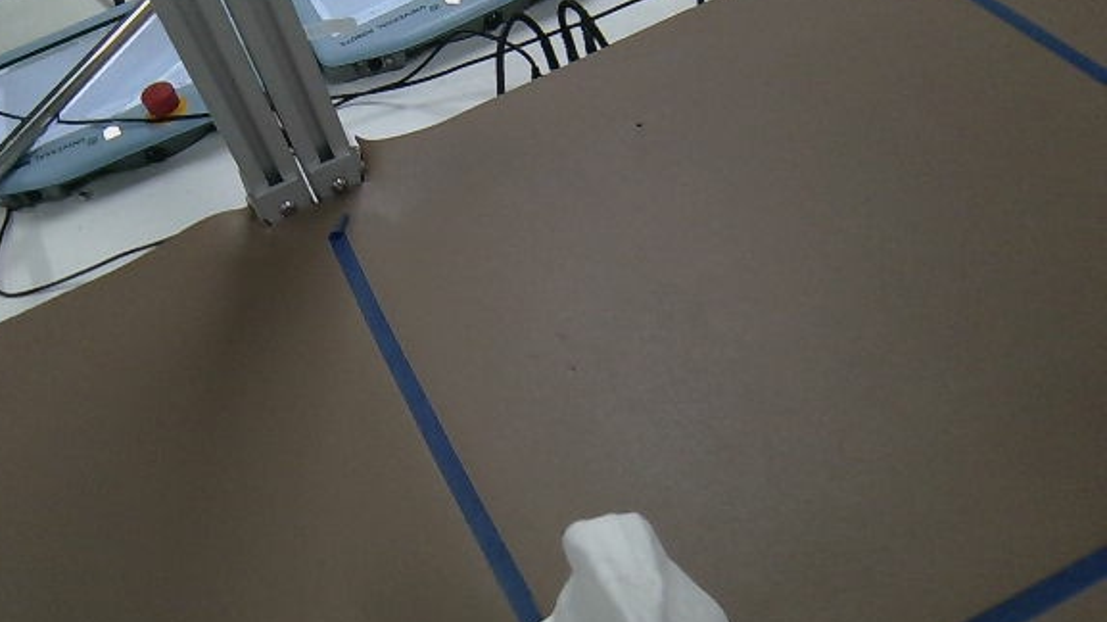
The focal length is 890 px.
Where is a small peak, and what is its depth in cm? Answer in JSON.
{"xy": [637, 607], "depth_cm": 19.4}
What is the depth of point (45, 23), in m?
0.948
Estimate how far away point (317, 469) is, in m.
0.421
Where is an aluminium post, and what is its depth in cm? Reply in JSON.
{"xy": [254, 106], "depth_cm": 46.5}
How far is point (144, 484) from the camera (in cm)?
43.6
